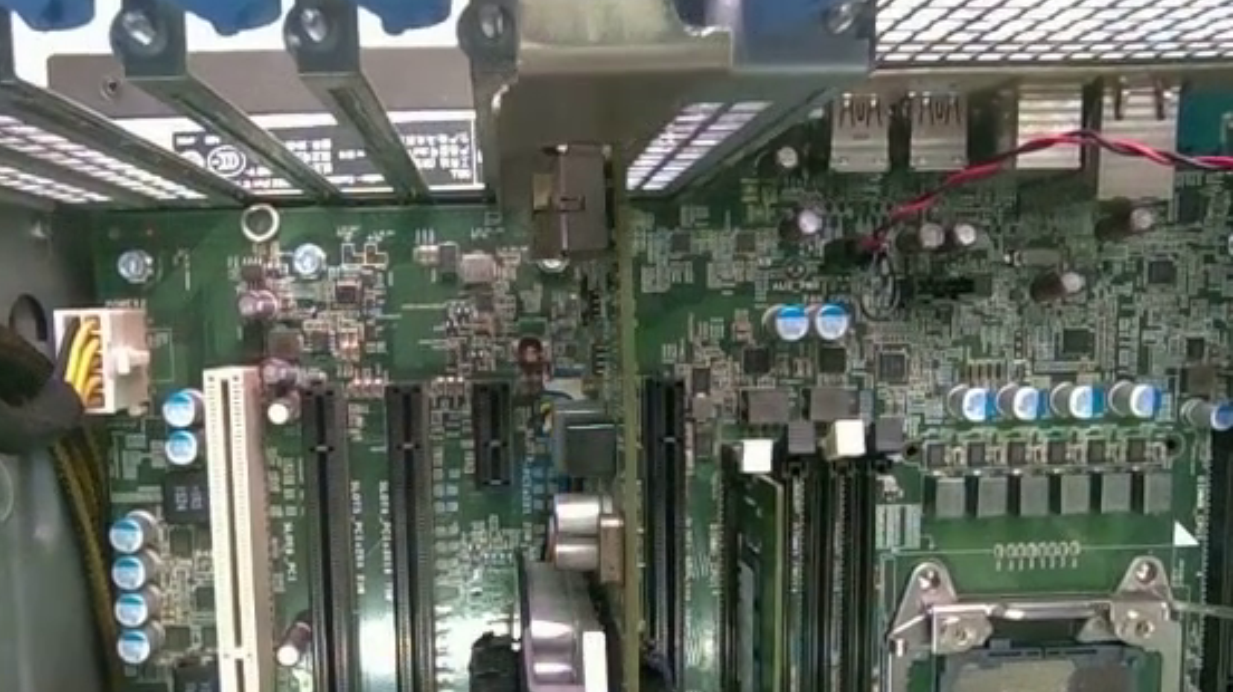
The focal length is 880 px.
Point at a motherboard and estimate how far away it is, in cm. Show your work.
Location: (923, 523)
Edges: (112, 486), (1217, 524)
Apparent size = sqrt((1217 - 112)^2 + (524 - 486)^2) = 1106 px
Physical size ≈ 27.5 cm
Depth = focal length * physical size / apparent size = 880 * 27.5 / 1106 = 21.9 cm
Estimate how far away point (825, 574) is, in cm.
21.6
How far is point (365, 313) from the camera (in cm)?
21.2
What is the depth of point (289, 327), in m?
0.212
